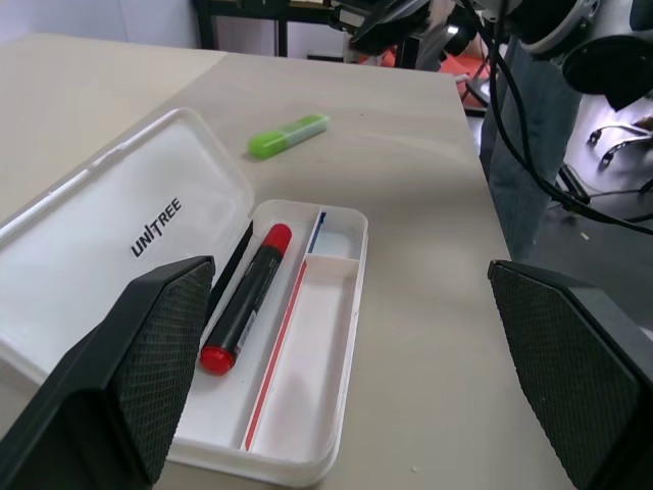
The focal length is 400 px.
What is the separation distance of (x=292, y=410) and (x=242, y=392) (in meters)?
0.03

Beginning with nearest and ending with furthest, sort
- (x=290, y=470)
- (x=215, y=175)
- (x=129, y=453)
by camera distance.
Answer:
(x=129, y=453) < (x=290, y=470) < (x=215, y=175)

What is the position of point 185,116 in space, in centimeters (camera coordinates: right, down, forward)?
(-9.0, -8.3, 25.7)

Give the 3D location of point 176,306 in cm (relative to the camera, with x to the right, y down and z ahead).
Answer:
(-2.9, 1.1, 7.7)

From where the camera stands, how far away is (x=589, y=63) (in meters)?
0.32

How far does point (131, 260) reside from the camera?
21.0 centimetres

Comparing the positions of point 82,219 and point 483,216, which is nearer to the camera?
point 82,219

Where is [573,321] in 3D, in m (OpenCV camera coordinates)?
(0.043, 0.013, 0.069)

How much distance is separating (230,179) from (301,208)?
0.07 m

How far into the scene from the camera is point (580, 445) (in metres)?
0.07

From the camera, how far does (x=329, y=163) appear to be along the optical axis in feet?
1.35

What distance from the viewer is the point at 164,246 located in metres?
0.23

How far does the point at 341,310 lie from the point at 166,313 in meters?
0.19

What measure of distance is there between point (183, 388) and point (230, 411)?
138mm

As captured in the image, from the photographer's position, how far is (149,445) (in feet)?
0.22

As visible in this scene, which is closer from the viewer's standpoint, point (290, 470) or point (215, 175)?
point (290, 470)

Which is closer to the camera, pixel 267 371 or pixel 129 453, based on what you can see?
pixel 129 453

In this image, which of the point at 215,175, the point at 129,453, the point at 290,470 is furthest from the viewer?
the point at 215,175

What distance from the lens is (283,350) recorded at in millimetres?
235

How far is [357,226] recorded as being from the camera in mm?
320

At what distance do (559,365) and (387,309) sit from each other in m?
0.19

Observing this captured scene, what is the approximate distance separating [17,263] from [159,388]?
0.14 metres

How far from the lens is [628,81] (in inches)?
12.50
